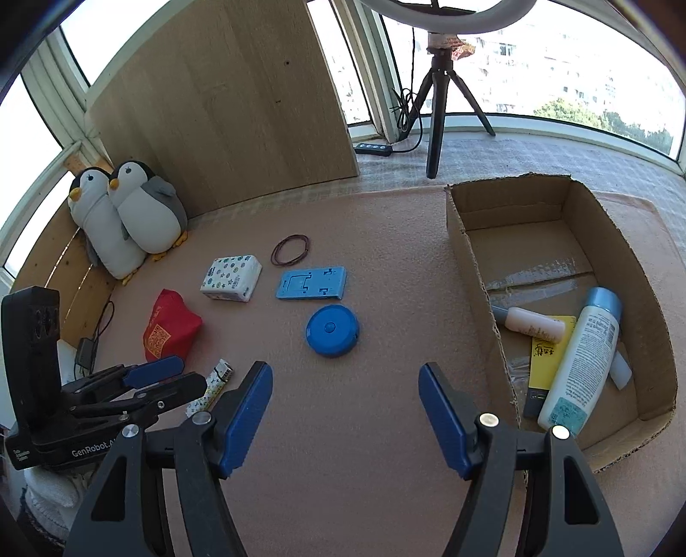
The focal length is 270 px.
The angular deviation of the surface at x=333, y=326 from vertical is 87°.
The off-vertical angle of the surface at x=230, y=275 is 87°.
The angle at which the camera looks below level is 51°.
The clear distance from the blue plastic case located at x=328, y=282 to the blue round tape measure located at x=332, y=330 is 1.6 centimetres.
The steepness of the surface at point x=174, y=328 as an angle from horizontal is 27°.
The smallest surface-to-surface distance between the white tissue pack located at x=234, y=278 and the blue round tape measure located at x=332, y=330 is 9.6 centimetres.
